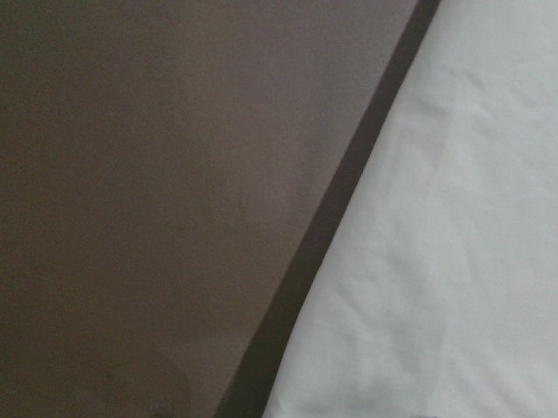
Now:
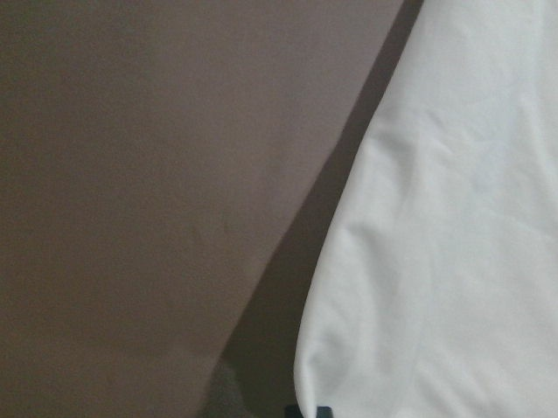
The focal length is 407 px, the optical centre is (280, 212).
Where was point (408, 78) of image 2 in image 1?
[445, 31]
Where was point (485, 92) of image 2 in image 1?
[535, 49]
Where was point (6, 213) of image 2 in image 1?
out of view
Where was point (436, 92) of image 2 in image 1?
[478, 48]
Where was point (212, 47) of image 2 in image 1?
out of view
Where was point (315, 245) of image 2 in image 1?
[330, 224]
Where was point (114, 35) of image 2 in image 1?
out of view
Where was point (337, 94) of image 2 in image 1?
[360, 49]
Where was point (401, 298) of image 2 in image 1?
[429, 288]
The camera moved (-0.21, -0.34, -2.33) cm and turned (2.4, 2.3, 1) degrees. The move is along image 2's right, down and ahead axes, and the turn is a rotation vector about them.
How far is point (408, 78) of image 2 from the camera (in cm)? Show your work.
In image 1: (445, 31)
Lens distortion: small
With the camera's turn undone = (445, 31) rotated by (-2.4, -2.3, -1) degrees = (421, 51)
Parallax in y = 51 - 78 = -27 px
Pixels from centre = 51 - 212 = -161 px
Depth = (focal length * move down - pixels from centre * move ahead) / parallax = (407 * (-0.34) - (-161) * (-2.33)) / (-27) = (-138.38 - 375.13) / (-27) = -513.51 / (-27) = 19.0 cm
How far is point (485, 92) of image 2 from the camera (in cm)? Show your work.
In image 1: (535, 49)
Lens distortion: small
With the camera's turn undone = (535, 49) rotated by (-2.4, -2.3, -1) degrees = (506, 68)
Parallax in y = 68 - 92 = -24 px
Pixels from centre = 68 - 212 = -144 px
Depth = (focal length * move down - pixels from centre * move ahead) / parallax = (407 * (-0.34) - (-144) * (-2.33)) / (-24) = (-138.38 - 335.52) / (-24) = -473.9 / (-24) = 19.7 cm
